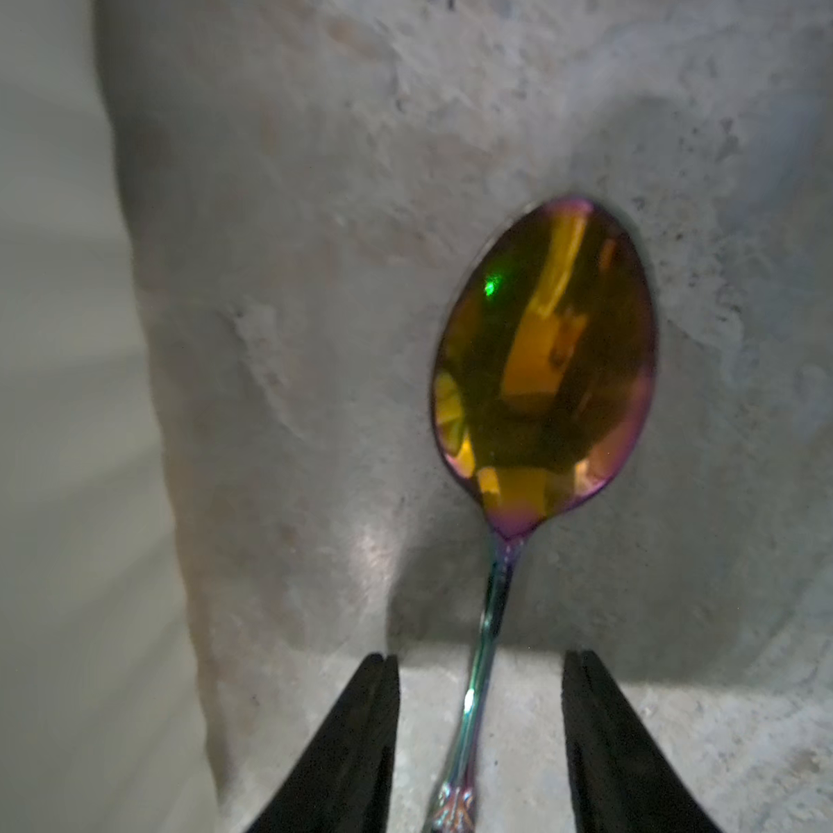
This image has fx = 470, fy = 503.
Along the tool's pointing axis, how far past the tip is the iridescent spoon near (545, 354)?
1.0cm
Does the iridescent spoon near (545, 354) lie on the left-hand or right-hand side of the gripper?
Right
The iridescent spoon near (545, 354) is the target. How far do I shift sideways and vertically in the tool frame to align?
Right: 1.2cm, then up: 6.2cm
